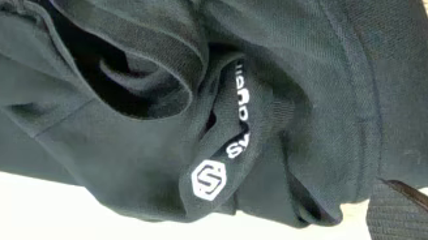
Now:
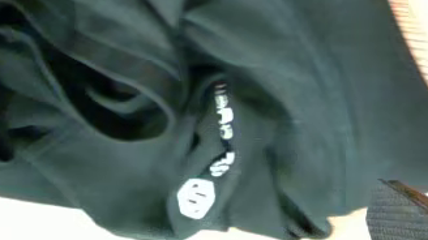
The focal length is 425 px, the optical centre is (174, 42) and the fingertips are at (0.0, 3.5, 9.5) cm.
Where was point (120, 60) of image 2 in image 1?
[138, 35]
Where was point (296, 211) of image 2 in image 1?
[307, 198]
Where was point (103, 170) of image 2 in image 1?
[111, 148]
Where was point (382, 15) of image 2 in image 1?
[411, 0]
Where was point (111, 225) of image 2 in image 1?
[116, 203]
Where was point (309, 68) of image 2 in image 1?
[335, 50]
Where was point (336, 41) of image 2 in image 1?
[363, 24]
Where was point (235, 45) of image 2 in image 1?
[258, 24]
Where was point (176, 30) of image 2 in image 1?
[198, 6]
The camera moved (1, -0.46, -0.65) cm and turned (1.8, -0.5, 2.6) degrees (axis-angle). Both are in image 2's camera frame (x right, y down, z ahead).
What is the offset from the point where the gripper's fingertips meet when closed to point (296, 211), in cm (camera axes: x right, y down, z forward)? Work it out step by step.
In image 1: (307, 198)
Lens distortion: small
Corrected for the turn = (307, 198) rotated by (-1.8, 0.5, -2.6) degrees = (320, 207)
Parallax in x = 320 − 296 = 24 px
Pixels from centre = 320 − 174 = 146 px
Depth = (focal length × move right − pixels from centre × move ahead) / parallax = (425 × 1 − 146 × (-0.65)) / 24 = (425 − (-94.9)) / 24 = 519.9 / 24 = 21.7 cm
Right of the camera = (x − centre x) × depth / focal length = (296 − 174) × 21.7 / 425 = 6.2 cm
Down from the camera = (y − centre y) × depth / focal length = (211 − 42) × 21.7 / 425 = 8.6 cm
Offset = (right, down, depth) − fingertips = (6.2, 8.6, 21.7) − (0.0, 3.5, 9.5) = (6.2, 5.1, 12.2) cm
Is that point where the fingertips would close? no
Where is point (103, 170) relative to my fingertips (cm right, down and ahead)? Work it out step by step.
In image 1: (111, 148)
Lens distortion: small
Corrected for the turn = (111, 148) rotated by (-1.8, 0.5, -2.6) degrees = (119, 165)
Parallax in x = 119 − 103 = 16 px
Pixels from centre = 119 − 174 = -55 px
Depth = (focal length × move right − pixels from centre × move ahead) / parallax = (425 × 1 − (-55) × (-0.65)) / 16 = (425 − 35.75) / 16 = 389.25 / 16 = 24.3 cm
Right of the camera = (x − centre x) × depth / focal length = (103 − 174) × 24.3 / 425 = -4.1 cm
Down from the camera = (y − centre y) × depth / focal length = (170 − 42) × 24.3 / 425 = 7.3 cm
Offset = (right, down, depth) − fingertips = (-4.1, 7.3, 24.3) − (0.0, 3.5, 9.5) = (-4.1, 3.8, 14.8) cm
Is that point where the fingertips would close? no
